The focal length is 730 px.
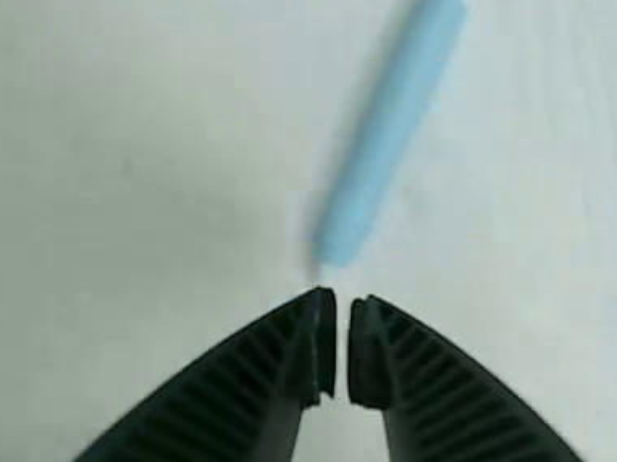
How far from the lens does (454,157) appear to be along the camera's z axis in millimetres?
167

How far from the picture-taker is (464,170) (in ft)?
0.548

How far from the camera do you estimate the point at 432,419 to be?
101mm

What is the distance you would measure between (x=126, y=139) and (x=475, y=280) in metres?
0.090

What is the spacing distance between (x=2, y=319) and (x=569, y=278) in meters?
0.140

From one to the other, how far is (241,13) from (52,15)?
0.152 ft

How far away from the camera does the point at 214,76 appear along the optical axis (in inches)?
6.90

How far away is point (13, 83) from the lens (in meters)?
0.185

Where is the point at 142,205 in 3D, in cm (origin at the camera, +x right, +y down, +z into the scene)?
(-4.0, -0.6, 18.2)

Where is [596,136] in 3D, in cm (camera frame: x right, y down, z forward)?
(6.6, -2.2, 16.2)

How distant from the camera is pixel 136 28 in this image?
0.582 feet

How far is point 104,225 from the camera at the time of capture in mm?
184

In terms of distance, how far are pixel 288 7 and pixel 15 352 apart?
0.359ft

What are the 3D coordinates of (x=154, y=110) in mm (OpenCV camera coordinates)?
(-37, -29, 179)

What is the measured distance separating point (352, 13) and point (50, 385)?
11.8 centimetres

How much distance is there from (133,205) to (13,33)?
0.166 ft

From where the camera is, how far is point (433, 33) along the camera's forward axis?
164 millimetres

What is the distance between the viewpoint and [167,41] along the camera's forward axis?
0.176 meters
